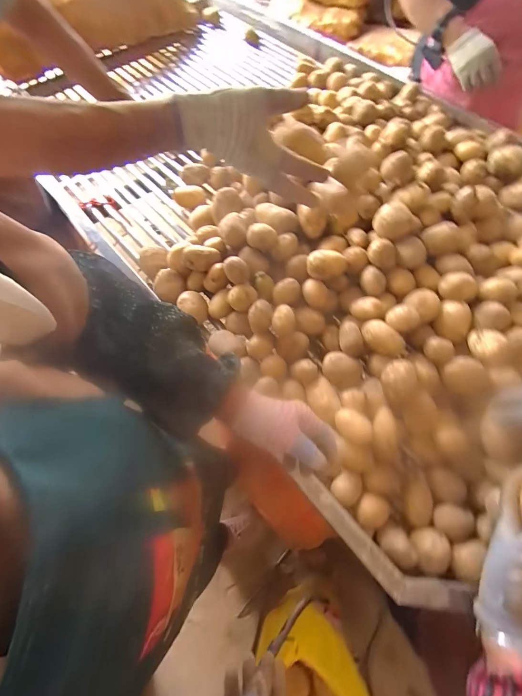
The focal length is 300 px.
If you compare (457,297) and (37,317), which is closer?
(37,317)

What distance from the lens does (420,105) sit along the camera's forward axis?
0.76 metres

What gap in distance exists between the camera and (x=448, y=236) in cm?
52.5

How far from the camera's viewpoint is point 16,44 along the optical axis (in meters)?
0.78

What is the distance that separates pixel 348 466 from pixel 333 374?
0.480ft

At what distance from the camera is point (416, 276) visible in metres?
0.54

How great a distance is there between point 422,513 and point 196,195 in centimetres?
76.4

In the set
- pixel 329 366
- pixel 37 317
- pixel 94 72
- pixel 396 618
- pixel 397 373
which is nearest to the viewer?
pixel 37 317

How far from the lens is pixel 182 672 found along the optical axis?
1.09 m

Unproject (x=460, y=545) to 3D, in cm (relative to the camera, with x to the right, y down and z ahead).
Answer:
(28.6, 27.3, 43.6)

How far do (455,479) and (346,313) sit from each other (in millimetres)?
325

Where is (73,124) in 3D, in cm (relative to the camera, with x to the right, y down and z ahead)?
(-20.4, -25.1, 32.9)

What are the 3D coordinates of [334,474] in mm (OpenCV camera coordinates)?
(124, 197, 505)

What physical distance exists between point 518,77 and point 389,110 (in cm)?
37.5

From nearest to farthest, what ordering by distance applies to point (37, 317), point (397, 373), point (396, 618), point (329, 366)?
point (37, 317)
point (397, 373)
point (329, 366)
point (396, 618)

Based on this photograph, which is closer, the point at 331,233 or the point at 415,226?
the point at 415,226

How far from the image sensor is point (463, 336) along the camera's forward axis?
0.50 metres

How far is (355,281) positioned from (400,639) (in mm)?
1082

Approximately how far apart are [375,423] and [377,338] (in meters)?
0.14

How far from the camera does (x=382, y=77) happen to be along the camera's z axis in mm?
824

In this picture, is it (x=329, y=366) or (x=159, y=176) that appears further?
(x=159, y=176)

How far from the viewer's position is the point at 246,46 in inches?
38.44

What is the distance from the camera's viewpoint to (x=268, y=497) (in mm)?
1006
